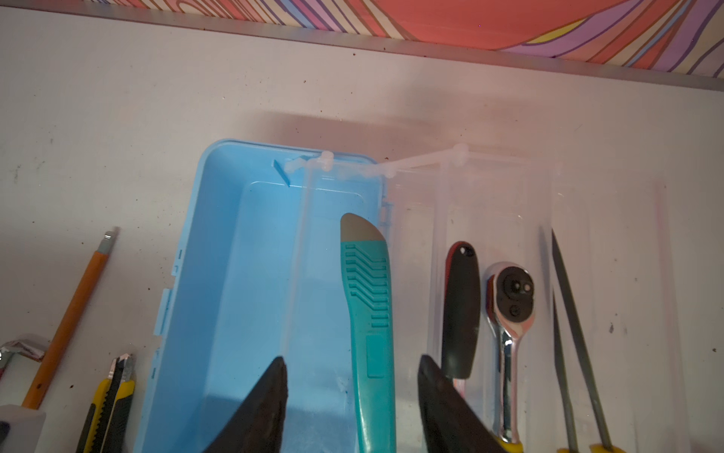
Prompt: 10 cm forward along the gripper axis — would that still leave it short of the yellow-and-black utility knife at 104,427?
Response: no

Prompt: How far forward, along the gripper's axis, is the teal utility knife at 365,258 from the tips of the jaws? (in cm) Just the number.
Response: 8.6

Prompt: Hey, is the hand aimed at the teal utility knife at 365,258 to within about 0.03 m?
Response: yes

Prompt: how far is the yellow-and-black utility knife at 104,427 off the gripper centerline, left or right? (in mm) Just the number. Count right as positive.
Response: -222

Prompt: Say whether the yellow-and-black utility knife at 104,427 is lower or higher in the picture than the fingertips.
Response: lower

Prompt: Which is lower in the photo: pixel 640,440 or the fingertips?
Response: pixel 640,440

